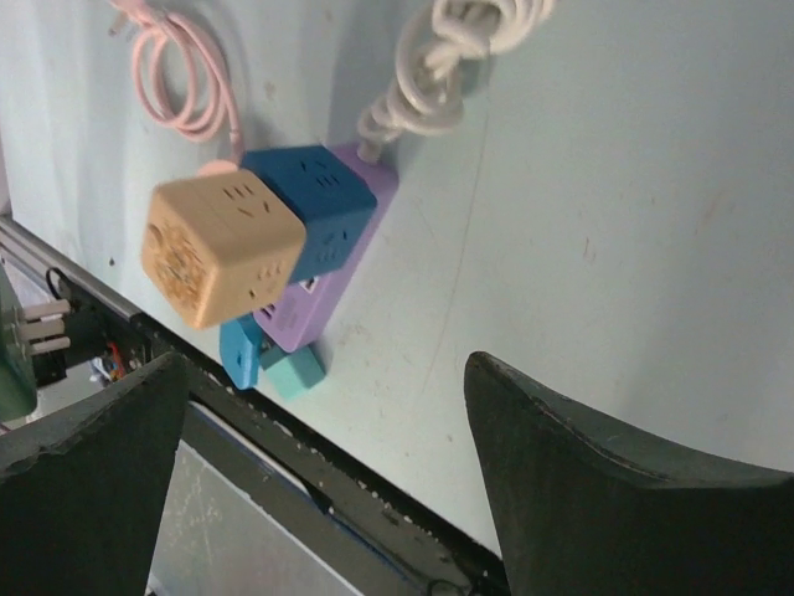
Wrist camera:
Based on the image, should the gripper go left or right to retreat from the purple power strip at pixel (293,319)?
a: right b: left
a
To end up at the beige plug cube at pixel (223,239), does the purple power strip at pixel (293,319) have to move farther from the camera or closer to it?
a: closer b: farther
a
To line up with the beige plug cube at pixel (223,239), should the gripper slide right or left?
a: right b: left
b
